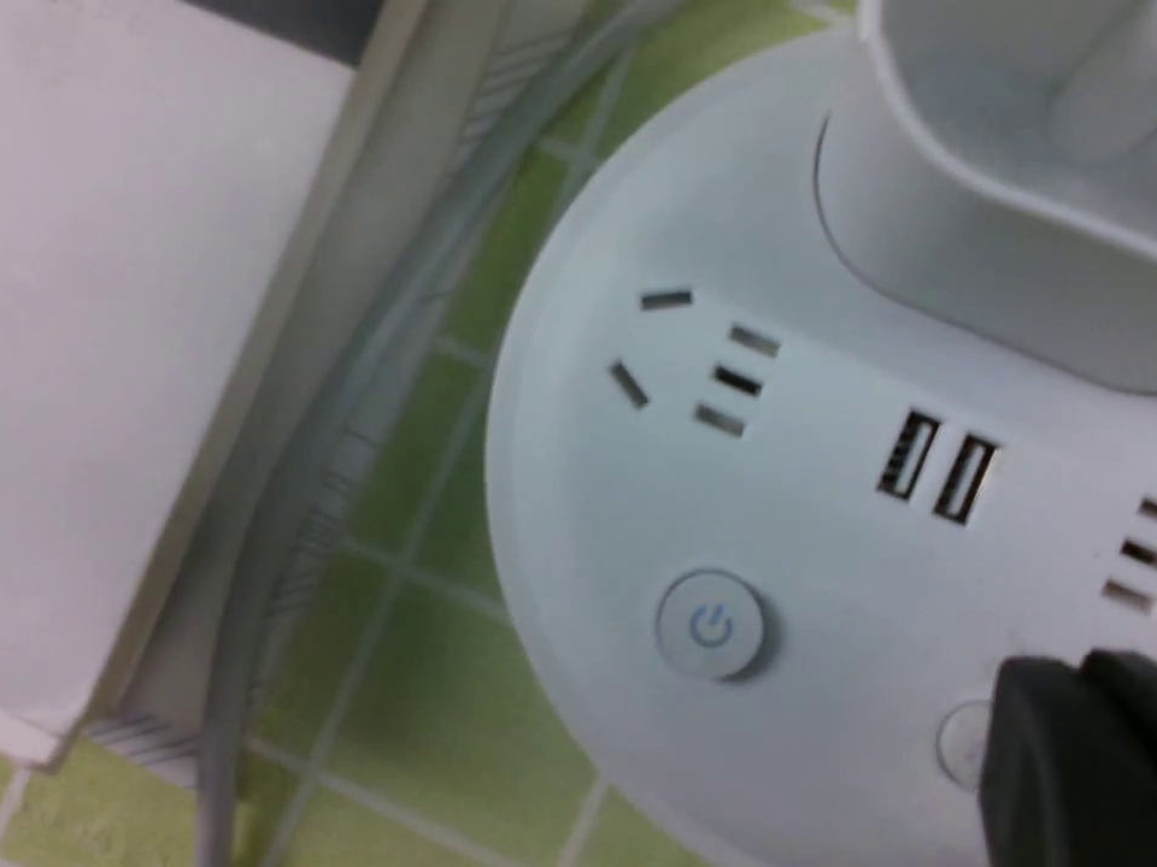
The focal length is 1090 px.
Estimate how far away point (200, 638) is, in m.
0.180
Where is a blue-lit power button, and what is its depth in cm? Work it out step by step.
Position in the image: (709, 612)
Edge pixels: (710, 571), (710, 678)
Span in pixels = 678 - 571 = 107 px
Real span ~ 1.5 cm
Distance from the camera = focal length * real span / span in pixels = 1090 * 1.5 / 107 = 15.3 cm
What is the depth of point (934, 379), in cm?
15.5
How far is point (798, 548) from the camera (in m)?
0.156
